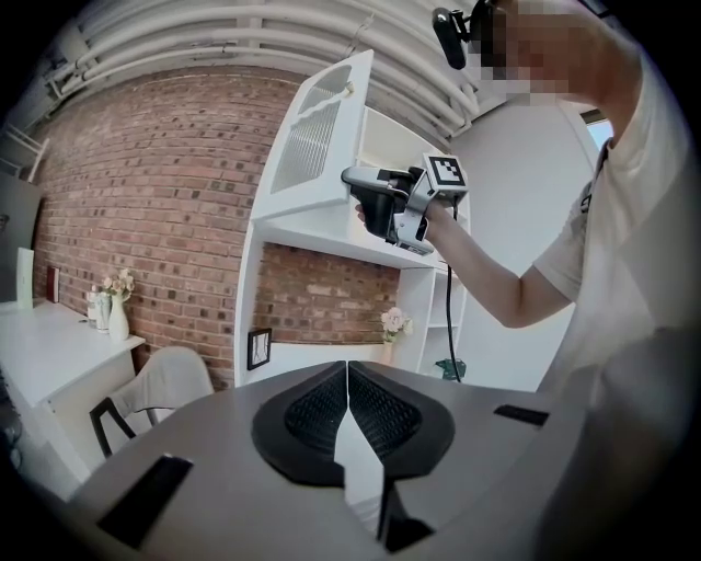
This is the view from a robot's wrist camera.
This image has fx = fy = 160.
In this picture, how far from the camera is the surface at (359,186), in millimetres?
245
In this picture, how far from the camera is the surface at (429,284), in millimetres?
674
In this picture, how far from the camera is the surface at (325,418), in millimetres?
74
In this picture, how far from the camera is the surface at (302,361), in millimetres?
691
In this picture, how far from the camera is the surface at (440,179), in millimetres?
191
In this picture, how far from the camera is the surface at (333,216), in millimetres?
469
